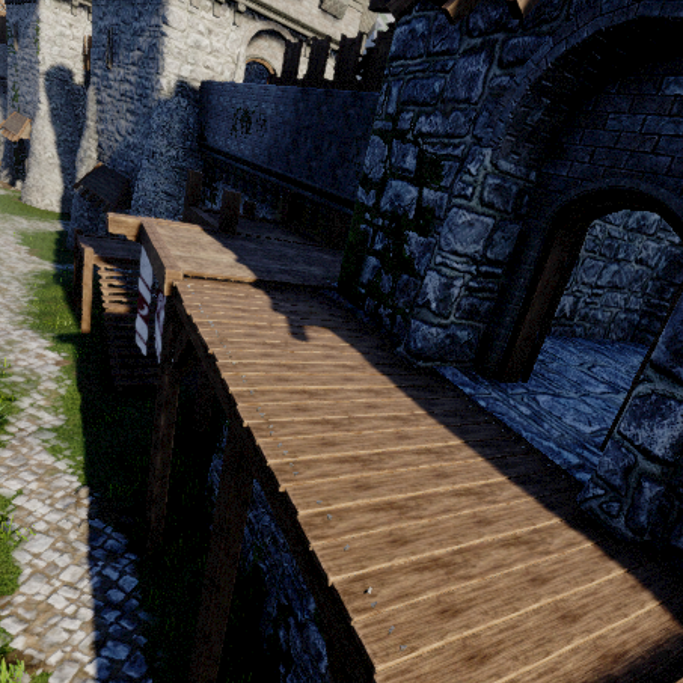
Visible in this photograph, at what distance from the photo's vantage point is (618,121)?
528 centimetres

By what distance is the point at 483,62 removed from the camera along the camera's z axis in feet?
20.0

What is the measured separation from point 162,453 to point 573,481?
7405mm

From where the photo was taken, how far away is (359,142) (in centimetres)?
1251

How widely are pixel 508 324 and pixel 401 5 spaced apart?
432 cm

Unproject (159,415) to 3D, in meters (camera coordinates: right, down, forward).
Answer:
(-3.30, 1.38, 9.16)

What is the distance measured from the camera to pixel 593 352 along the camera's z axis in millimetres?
9723

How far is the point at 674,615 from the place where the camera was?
322 cm

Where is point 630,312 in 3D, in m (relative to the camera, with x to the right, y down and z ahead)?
(7.07, -0.69, 11.17)

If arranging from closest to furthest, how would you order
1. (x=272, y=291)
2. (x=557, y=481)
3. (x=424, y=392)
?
(x=557, y=481) < (x=424, y=392) < (x=272, y=291)

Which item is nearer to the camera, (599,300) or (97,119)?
(599,300)

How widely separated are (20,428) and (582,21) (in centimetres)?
1446

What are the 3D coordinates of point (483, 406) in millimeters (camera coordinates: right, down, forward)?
(1875, 856, 6126)

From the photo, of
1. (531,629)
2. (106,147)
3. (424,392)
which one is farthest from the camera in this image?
(106,147)

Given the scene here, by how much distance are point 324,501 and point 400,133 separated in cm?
612

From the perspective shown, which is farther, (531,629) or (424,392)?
(424,392)

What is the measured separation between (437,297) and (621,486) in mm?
3262

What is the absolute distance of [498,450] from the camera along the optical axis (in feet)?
16.4

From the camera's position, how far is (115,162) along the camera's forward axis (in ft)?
89.3

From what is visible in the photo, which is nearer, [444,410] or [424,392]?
[444,410]

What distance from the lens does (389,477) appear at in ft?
13.6

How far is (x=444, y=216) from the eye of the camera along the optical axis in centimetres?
665

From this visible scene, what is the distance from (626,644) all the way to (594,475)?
5.34ft
